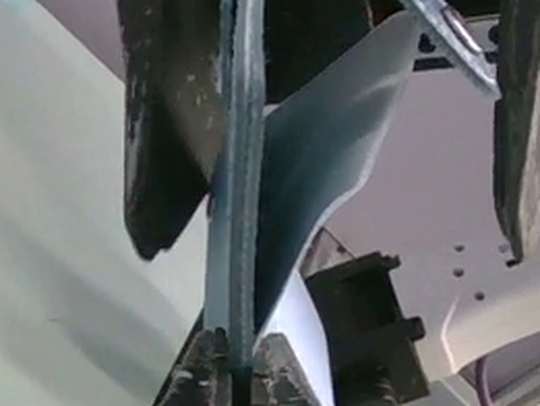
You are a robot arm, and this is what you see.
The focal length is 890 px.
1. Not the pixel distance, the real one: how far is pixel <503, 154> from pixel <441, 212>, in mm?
664 mm
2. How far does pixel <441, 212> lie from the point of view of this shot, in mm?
820 mm
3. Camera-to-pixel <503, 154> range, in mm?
166 mm
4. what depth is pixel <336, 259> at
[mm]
815 mm
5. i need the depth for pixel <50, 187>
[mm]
602 mm
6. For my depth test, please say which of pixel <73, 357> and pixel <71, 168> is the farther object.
Pixel <71, 168>
